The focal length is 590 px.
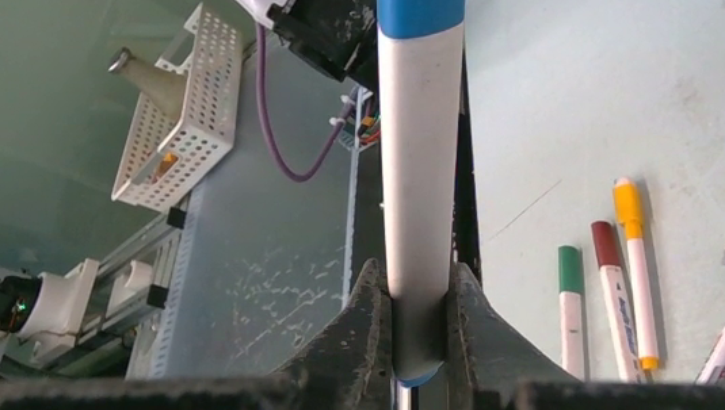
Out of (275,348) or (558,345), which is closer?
(558,345)

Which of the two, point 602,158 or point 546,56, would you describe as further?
point 546,56

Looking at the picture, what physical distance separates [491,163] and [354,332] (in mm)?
367

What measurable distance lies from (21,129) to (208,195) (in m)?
1.03

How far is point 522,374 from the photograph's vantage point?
0.250 ft

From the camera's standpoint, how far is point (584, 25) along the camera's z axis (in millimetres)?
423

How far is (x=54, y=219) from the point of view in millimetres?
1851

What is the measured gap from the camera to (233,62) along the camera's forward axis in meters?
0.95

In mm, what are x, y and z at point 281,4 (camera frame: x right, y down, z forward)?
(-63, -159, 469)

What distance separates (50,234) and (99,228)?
147 mm

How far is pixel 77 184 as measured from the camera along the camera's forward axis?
1.76 metres

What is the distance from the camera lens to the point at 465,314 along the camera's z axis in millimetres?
101

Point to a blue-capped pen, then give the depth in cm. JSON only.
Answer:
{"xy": [420, 146], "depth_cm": 9.0}

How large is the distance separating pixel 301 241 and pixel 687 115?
389 millimetres

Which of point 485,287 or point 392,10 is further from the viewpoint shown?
point 485,287

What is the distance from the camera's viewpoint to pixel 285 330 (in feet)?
1.86

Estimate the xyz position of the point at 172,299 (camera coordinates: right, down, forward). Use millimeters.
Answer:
(-248, 125, 802)

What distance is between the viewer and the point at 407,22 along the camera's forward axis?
0.08m

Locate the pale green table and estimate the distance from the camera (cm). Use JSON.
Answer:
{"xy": [685, 38], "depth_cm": 35.1}
